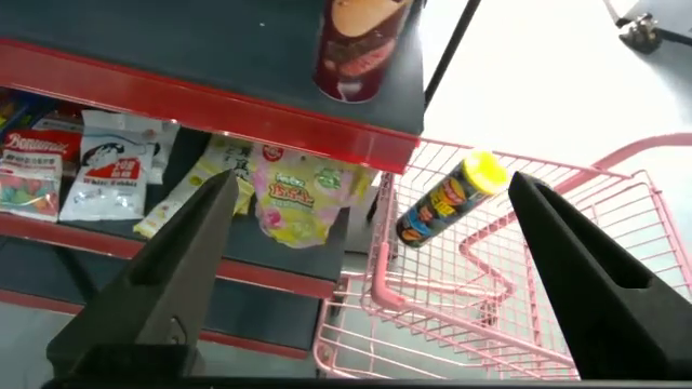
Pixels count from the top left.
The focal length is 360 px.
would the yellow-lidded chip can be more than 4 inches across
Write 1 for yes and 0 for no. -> 0
